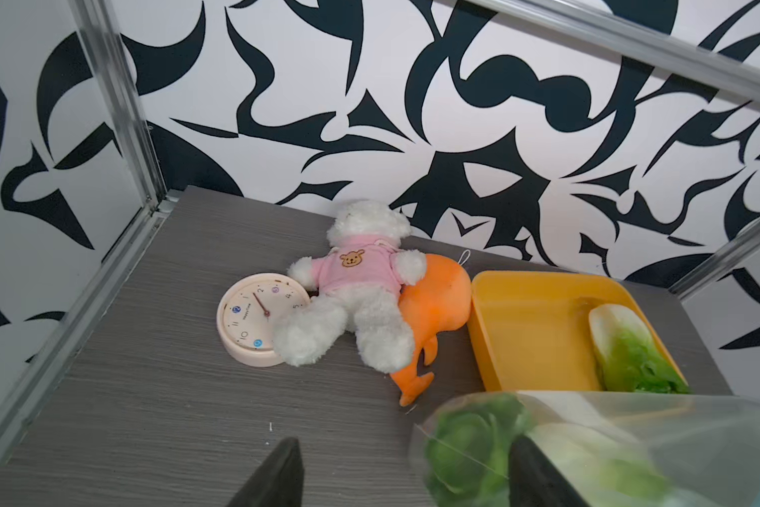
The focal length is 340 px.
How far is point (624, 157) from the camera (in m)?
0.59
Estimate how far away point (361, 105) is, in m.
0.52
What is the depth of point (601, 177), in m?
0.62
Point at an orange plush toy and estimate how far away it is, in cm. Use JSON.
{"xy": [435, 301], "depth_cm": 49.3}
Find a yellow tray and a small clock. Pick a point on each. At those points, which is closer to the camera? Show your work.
Yellow tray: pixel (529, 331), depth ≈ 60.9 cm
Small clock: pixel (261, 297), depth ≈ 47.6 cm
Compare the depths: 47.6 < 60.9
Closer: small clock
